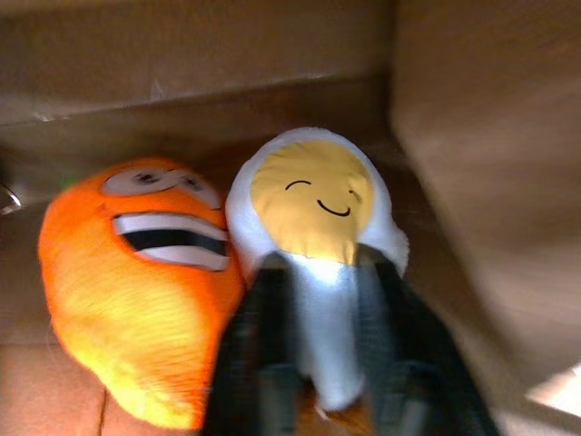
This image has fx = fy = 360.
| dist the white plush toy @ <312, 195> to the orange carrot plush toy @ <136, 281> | 57 mm. |
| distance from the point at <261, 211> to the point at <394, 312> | 48 mm. |
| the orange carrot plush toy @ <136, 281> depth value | 105 mm. |
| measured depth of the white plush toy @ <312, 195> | 103 mm. |
